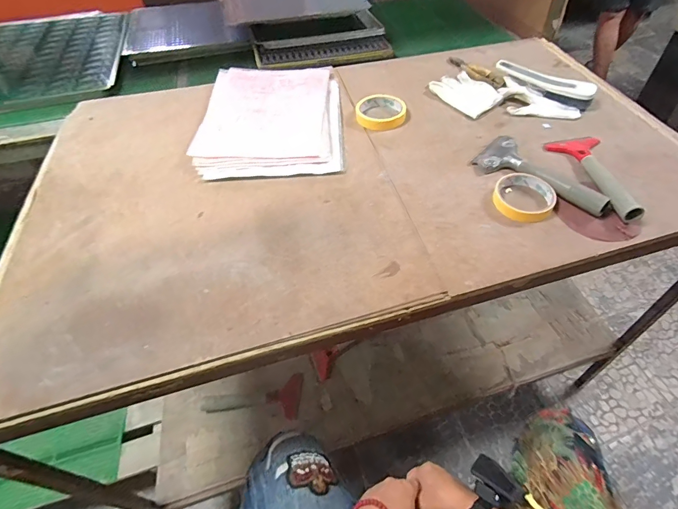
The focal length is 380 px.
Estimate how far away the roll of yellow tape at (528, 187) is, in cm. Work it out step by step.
Opposite edges: (491, 198), (557, 198)
True size ≈ 9.7 cm
Size in the image = 557 - 491 = 66 px
Distance = focal length × true size / size in the image = 380 × 9.7 / 66 = 55.8 cm
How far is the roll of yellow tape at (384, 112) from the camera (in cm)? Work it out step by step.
Opposite edges: (355, 112), (407, 112)
True size ≈ 9.9 cm
Size in the image = 407 - 355 = 52 px
Distance = focal length × true size / size in the image = 380 × 9.9 / 52 = 72.3 cm
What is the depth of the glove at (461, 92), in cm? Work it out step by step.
Opposite edges: (428, 85), (503, 97)
True size ≈ 15.5 cm
Size in the image = √((503 - 428)² + (97 - 85)²) = 76 px
Distance = focal length × true size / size in the image = 380 × 15.5 / 76 = 77.5 cm
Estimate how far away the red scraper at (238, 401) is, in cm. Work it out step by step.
Opposite edges: (205, 397), (300, 405)
True size ≈ 21.7 cm
Size in the image = √((300 - 205)² + (405 - 397)²) = 95 px
Distance = focal length × true size / size in the image = 380 × 21.7 / 95 = 86.8 cm
